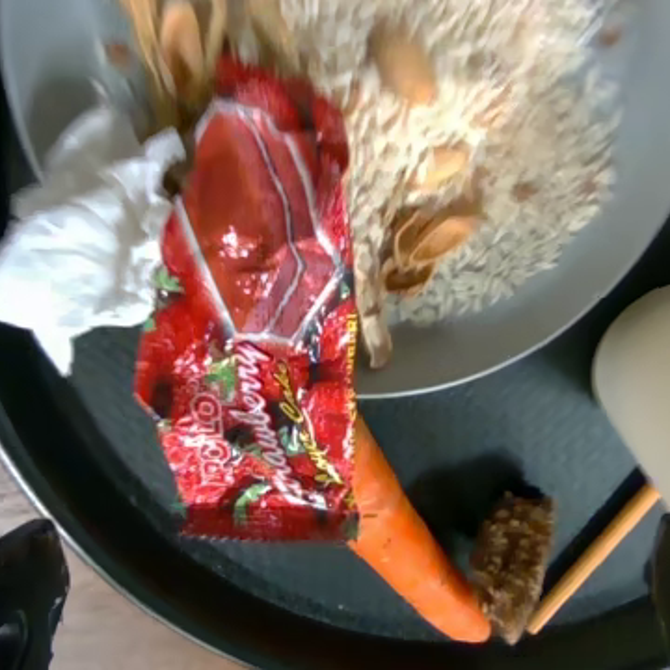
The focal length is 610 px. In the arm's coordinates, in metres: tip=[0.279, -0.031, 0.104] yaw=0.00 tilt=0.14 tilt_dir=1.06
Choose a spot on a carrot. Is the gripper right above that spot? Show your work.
Carrot: at (408, 551)
Going straight down, the gripper lands at: (342, 395)
Offset right in the picture ≈ 0.024 m
Offset up in the picture ≈ -0.073 m
Picture right, in the arm's axes = (cos(yaw), sin(yaw)) = (cos(0.00), sin(0.00)) = (1.000, 0.000)
Picture up, in the arm's axes = (-sin(yaw), cos(yaw)) = (0.000, 1.000)
Move = offset right × picture right + offset up × picture up = 0.024 × (1.000, 0.000) + (-0.073) × (0.000, 1.000) = (0.024, -0.073) m
Goal = tip + move = (0.279, -0.031) + (0.024, -0.073) = (0.303, -0.104) m
Distance to move = √(0.024² + (-0.073)²) = 0.077 m
Lined up (within 0.02 m)? 0.077 ≥ 0.02, so no
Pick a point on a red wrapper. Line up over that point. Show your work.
Red wrapper: at (261, 317)
Going straight down, the gripper lands at: (342, 395)
Offset right in the picture ≈ -0.019 m
Offset up in the picture ≈ 0.020 m
Picture right, in the arm's axes = (cos(yaw), sin(yaw)) = (cos(0.00), sin(0.00)) = (1.000, 0.000)
Picture up, in the arm's axes = (-sin(yaw), cos(yaw)) = (0.000, 1.000)
Move = offset right × picture right + offset up × picture up = -0.019 × (1.000, 0.000) + 0.020 × (0.000, 1.000) = (-0.019, 0.020) m
Goal = tip + move = (0.279, -0.031) + (-0.019, 0.020) = (0.260, -0.011) m
Distance to move = √((-0.019)² + 0.020²) = 0.028 m
Lined up already (within 0.02 m)? 0.028 ≥ 0.02, so no
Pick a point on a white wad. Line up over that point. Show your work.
White wad: at (73, 261)
Going straight down, the gripper lands at: (342, 395)
Offset right in the picture ≈ -0.062 m
Offset up in the picture ≈ 0.033 m
Picture right, in the arm's axes = (cos(yaw), sin(yaw)) = (cos(0.00), sin(0.00)) = (1.000, 0.000)
Picture up, in the arm's axes = (-sin(yaw), cos(yaw)) = (0.000, 1.000)
Move = offset right × picture right + offset up × picture up = -0.062 × (1.000, 0.000) + 0.033 × (0.000, 1.000) = (-0.062, 0.033) m
Goal = tip + move = (0.279, -0.031) + (-0.062, 0.033) = (0.217, 0.002) m
Distance to move = √((-0.062)² + 0.033²) = 0.070 m
Lined up already (within 0.02 m)? 0.070 ≥ 0.02, so no
